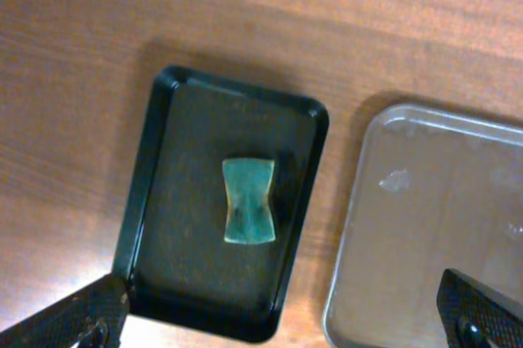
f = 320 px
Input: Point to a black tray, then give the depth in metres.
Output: (166, 243), 0.373 m
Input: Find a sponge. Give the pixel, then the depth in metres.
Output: (248, 199), 0.342 m
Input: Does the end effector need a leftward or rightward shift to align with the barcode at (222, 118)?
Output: Not found
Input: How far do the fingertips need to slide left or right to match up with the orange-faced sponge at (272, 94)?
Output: Not found
